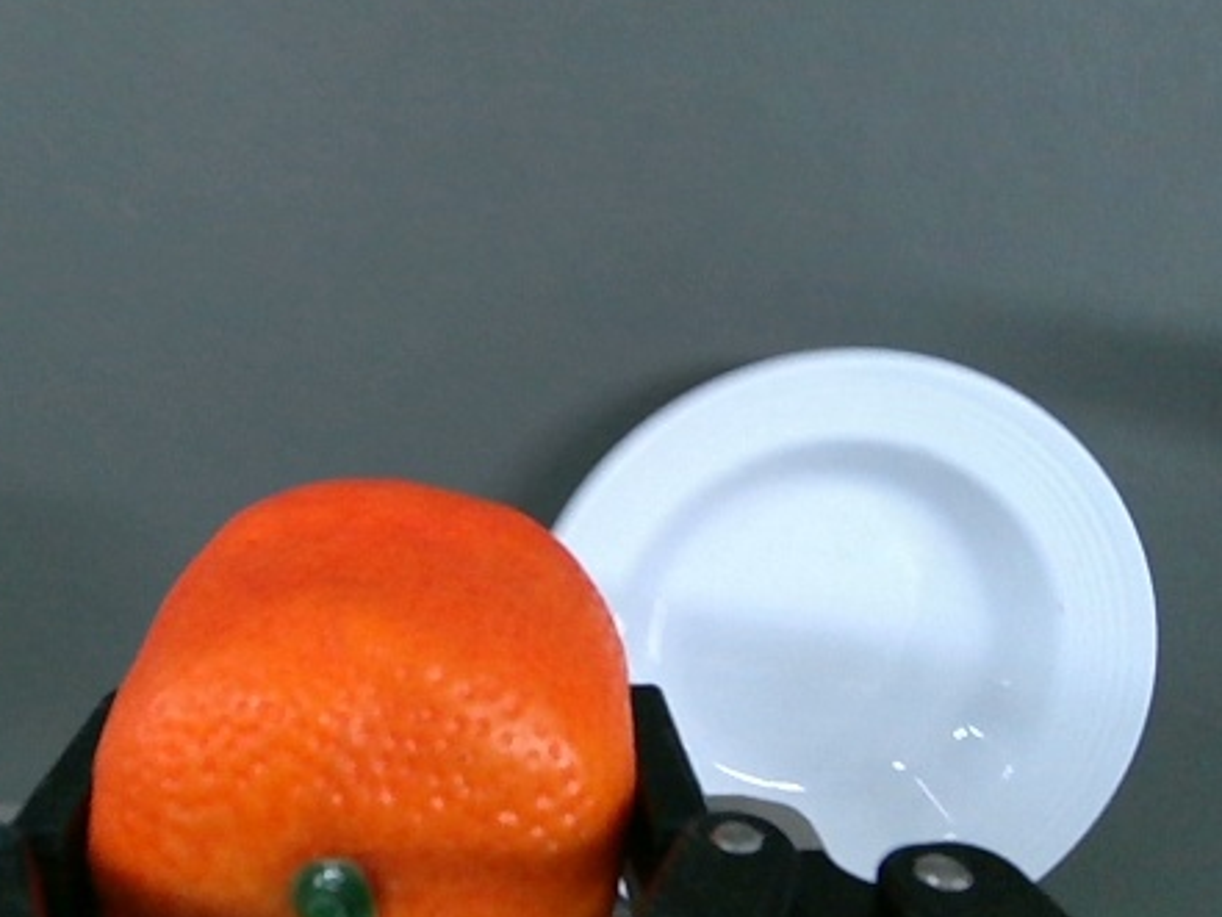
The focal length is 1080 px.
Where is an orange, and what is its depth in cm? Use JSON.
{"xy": [364, 804], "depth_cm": 10.9}
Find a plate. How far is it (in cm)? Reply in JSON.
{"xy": [868, 569], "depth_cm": 39.0}
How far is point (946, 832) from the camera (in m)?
0.389
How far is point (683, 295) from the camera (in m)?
0.381
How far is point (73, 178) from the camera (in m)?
0.372
